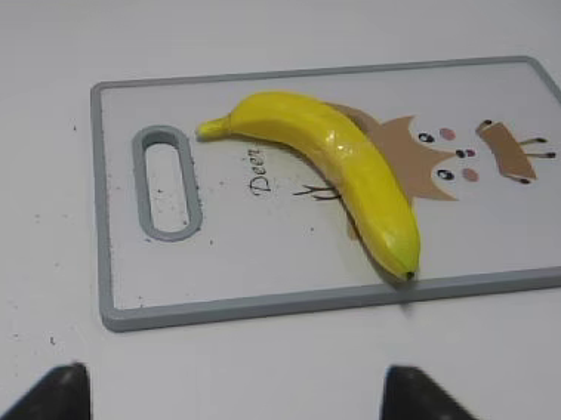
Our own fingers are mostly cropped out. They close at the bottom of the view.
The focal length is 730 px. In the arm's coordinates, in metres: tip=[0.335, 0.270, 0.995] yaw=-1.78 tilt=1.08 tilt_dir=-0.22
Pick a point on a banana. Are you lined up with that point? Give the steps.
Banana: at (296, 122)
Where the gripper would land if it went straight down: below the picture
Offset right in the picture ~ 0.053 m
Offset up in the picture ~ 0.311 m
Picture right, in the arm's axes = (cos(yaw), sin(yaw)) = (cos(-1.78), sin(-1.78)) = (-0.208, -0.978)
Picture up, in the arm's axes = (-sin(yaw), cos(yaw)) = (0.978, -0.208)
Move = offset right * picture right + offset up * picture up = 0.053 * (-0.208, -0.978) + 0.311 * (0.978, -0.208) = (0.293, -0.117) m
Goal = tip + move = (0.335, 0.270) + (0.293, -0.117) = (0.628, 0.153) m
Length of the move = sqrt(0.293**2 + (-0.117)**2) = 0.315 m
Lined up (within 0.02 m)? 0.315 >= 0.02, so no
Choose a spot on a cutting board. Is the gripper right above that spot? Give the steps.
Cutting board: at (224, 229)
Where the gripper would land if it went straight down: below the picture
Offset right in the picture ~ 0.005 m
Offset up in the picture ~ 0.237 m
Picture right, in the arm's axes = (cos(yaw), sin(yaw)) = (cos(-1.78), sin(-1.78)) = (-0.208, -0.978)
Picture up, in the arm's axes = (-sin(yaw), cos(yaw)) = (0.978, -0.208)
Move = offset right * picture right + offset up * picture up = 0.005 * (-0.208, -0.978) + 0.237 * (0.978, -0.208) = (0.231, -0.054) m
Goal = tip + move = (0.335, 0.270) + (0.231, -0.054) = (0.566, 0.216) m
Length of the move = sqrt(0.231**2 + (-0.054)**2) = 0.237 m
Lined up (within 0.02 m)? 0.237 >= 0.02, so no
